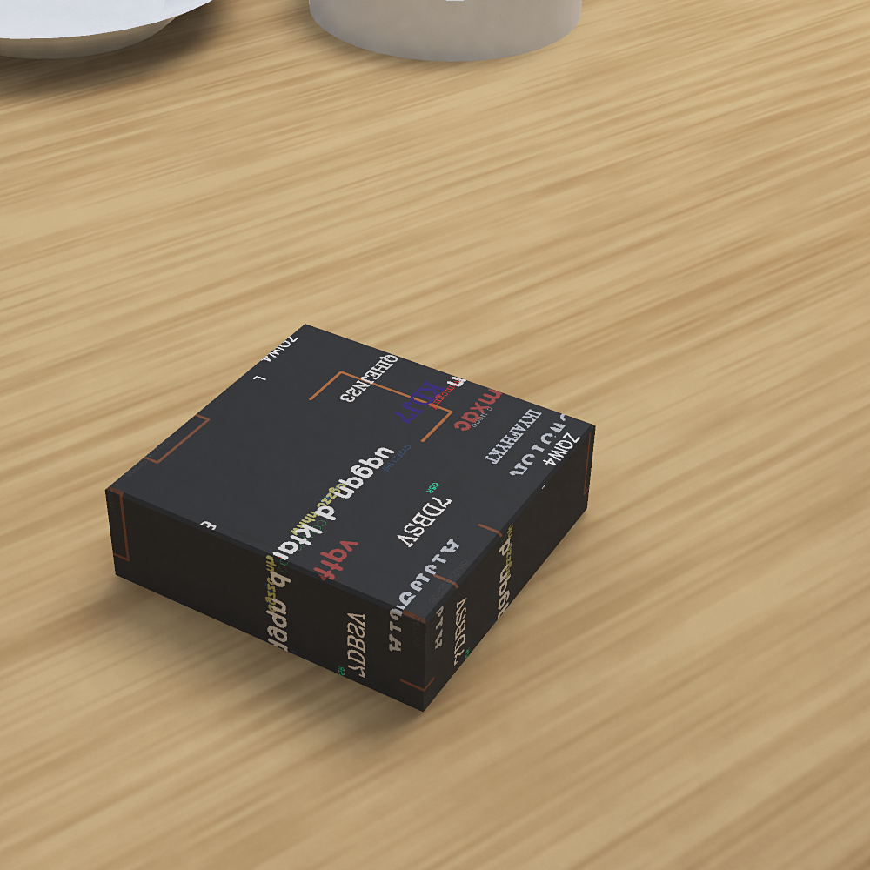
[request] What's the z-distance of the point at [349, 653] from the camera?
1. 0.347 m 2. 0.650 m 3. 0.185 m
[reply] 1.
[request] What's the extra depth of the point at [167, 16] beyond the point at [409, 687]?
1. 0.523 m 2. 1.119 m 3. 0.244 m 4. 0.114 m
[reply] 3.
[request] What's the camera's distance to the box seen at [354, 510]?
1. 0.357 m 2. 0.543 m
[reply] 1.
